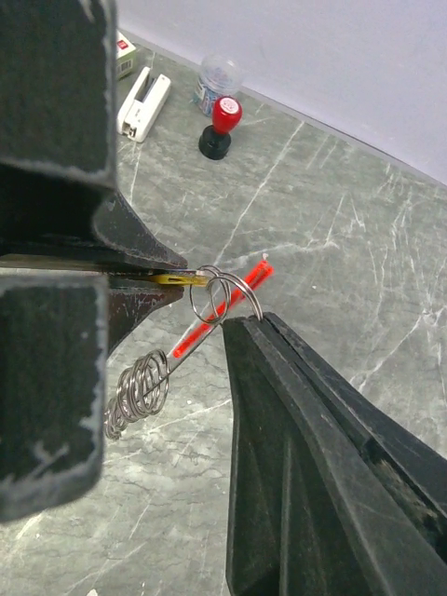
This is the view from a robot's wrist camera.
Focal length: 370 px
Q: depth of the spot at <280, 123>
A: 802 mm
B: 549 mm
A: B
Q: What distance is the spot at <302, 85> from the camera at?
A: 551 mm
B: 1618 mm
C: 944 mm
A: A
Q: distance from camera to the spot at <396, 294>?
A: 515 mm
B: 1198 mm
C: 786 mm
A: A
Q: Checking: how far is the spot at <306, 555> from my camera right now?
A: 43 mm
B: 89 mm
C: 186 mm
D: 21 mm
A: B
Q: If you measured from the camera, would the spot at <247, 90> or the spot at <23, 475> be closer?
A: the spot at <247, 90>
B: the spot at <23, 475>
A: B
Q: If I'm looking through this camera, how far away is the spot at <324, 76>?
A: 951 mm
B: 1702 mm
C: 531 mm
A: C
